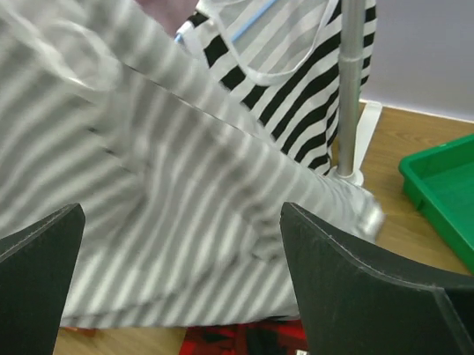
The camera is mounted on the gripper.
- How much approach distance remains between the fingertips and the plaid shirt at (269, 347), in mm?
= 22
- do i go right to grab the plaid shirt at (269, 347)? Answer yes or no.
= Yes
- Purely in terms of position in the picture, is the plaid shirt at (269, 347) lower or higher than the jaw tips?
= Lower
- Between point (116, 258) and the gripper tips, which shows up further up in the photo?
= The gripper tips
